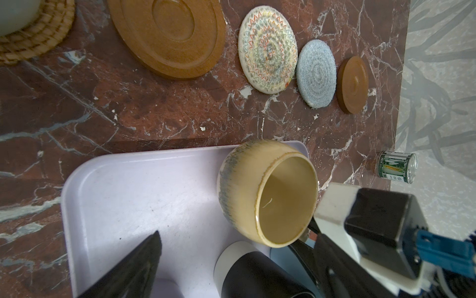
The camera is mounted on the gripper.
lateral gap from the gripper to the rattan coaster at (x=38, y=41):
0.148 metres left
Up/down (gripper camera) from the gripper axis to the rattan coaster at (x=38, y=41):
up
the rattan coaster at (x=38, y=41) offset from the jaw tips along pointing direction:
0.083 metres
